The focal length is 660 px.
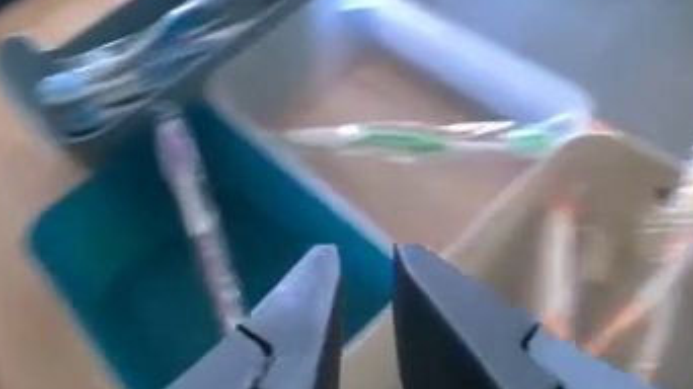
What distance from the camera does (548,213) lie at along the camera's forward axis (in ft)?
0.971

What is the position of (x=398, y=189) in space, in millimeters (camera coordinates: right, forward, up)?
(30, 391, 3)

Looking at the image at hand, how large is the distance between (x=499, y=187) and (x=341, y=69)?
0.143 m

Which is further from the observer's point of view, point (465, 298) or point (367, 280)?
point (367, 280)

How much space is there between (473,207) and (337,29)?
0.149 meters

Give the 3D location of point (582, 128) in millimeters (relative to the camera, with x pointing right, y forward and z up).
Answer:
(113, 319, 32)

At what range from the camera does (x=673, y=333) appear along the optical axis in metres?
0.312

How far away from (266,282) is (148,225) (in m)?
0.085

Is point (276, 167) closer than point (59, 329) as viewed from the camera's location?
Yes

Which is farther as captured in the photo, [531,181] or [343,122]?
[343,122]

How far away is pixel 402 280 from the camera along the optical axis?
0.317 ft

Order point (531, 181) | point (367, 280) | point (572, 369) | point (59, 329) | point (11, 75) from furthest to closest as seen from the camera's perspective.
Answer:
point (11, 75), point (59, 329), point (367, 280), point (531, 181), point (572, 369)

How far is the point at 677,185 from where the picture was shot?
0.279 meters

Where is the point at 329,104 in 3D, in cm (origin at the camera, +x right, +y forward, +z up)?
(-1.2, 43.9, 6.1)

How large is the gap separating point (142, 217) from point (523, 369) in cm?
35.7

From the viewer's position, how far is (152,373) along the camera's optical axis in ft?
1.170

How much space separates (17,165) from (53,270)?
165 millimetres

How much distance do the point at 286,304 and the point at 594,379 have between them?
35 mm

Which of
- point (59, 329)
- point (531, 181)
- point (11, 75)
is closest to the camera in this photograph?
point (531, 181)

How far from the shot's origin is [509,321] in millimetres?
77

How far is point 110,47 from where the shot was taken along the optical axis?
0.451m

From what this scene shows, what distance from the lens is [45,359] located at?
1.226 ft

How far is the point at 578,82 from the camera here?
1.517m
